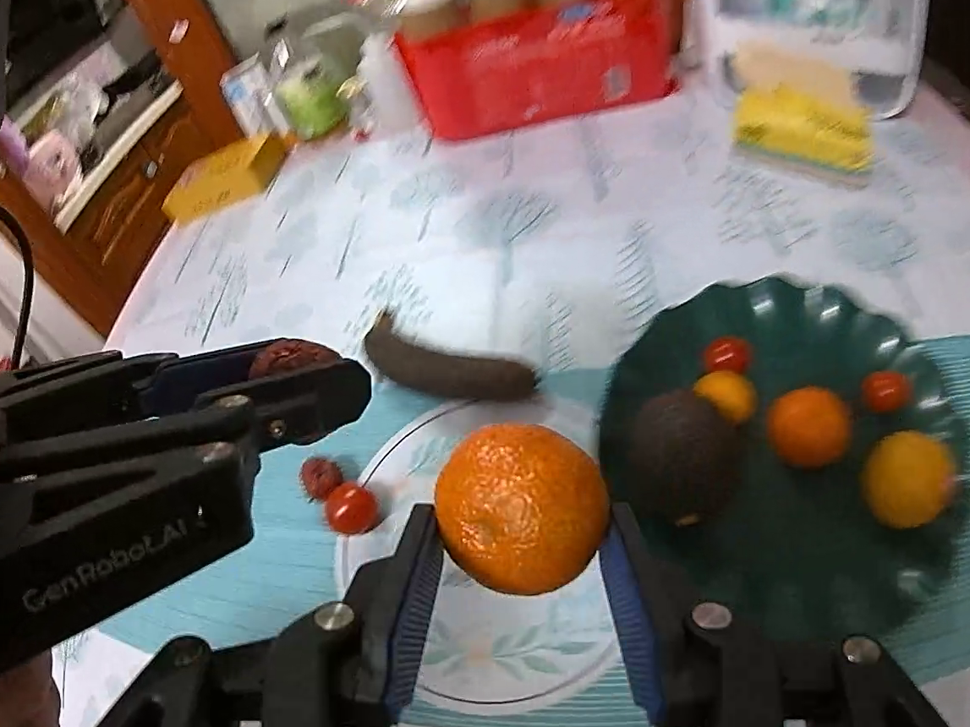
Switching sharp focus from the cherry tomato seen at [351, 509] to the orange seen at [520, 501], should the focus distance move nearer or farther?
a. nearer
b. farther
=> a
Would the orange seen at [520, 501] need a longer hook than the cherry tomato seen at [351, 509] to pull it in to the camera?
a. yes
b. no
=> b
Which way would a fan aimed from the orange seen at [520, 501] at the cherry tomato seen at [351, 509] push the air, left or right as seen by the camera?
a. left
b. right
=> a
Pushing the plate seen at [797, 554] leftward: does that bring it nearer the image centre?
a. yes
b. no
=> a
In the camera image, the orange seen at [520, 501] is present on which side of the cherry tomato seen at [351, 509]: left or right?
a. right
b. left
=> a
